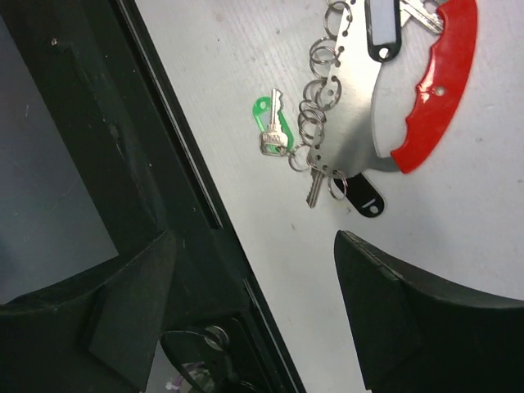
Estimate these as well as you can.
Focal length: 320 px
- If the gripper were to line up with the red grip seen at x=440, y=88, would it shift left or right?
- Right.
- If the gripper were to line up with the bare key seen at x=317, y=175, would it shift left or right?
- Right.
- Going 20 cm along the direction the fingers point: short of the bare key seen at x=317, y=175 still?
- No.
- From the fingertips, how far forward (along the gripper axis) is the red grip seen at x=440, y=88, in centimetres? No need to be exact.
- 11 cm.
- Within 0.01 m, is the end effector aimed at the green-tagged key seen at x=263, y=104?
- No.
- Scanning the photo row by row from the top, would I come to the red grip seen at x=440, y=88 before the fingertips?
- Yes.
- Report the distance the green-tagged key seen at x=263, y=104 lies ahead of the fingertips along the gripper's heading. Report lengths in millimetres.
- 144 mm.
